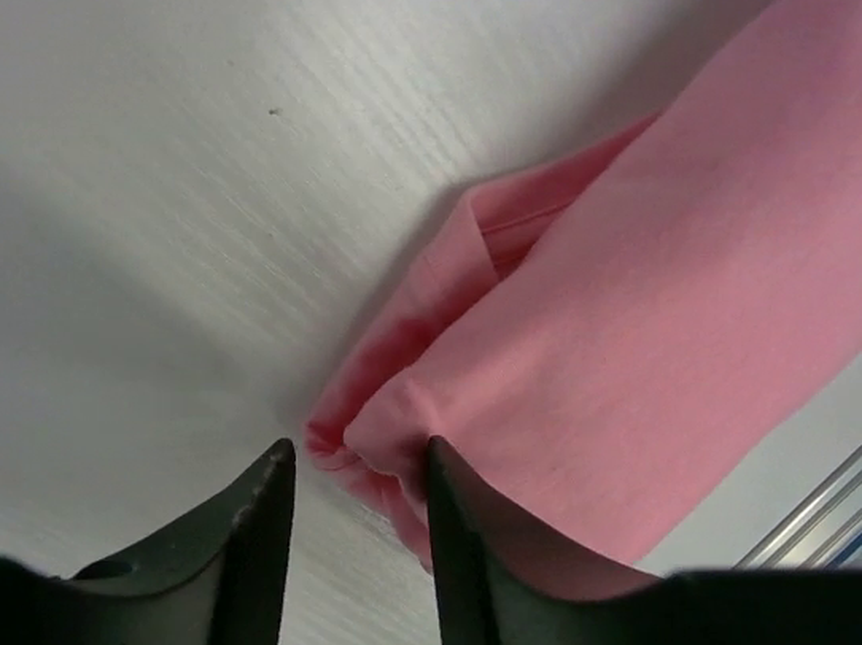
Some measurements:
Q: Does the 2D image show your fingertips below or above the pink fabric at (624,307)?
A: below
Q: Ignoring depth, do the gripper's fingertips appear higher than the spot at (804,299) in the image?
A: no
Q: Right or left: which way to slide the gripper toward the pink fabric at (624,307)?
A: right
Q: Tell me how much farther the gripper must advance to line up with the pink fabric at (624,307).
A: 2.1 cm
